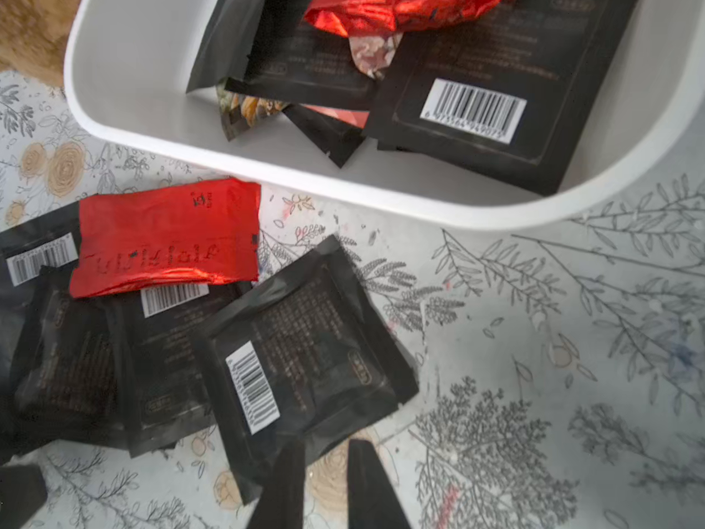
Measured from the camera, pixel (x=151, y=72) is 20 cm away.
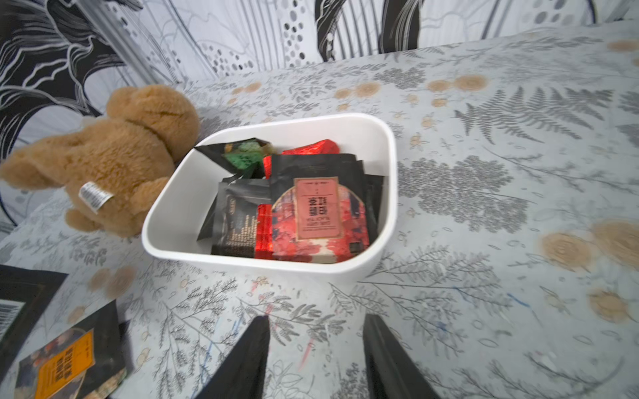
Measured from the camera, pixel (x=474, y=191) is 22 cm away.
